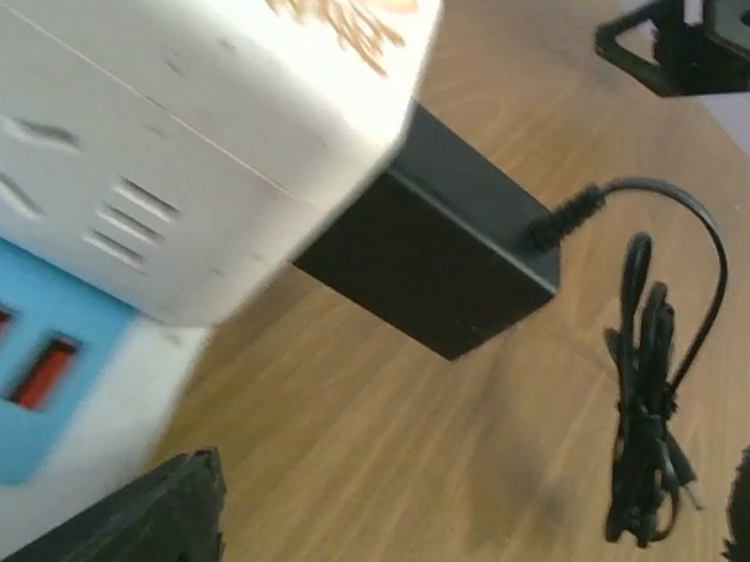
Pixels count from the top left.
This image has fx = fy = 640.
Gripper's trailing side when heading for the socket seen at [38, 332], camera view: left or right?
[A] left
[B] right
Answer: B
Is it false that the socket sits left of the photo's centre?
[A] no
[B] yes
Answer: A
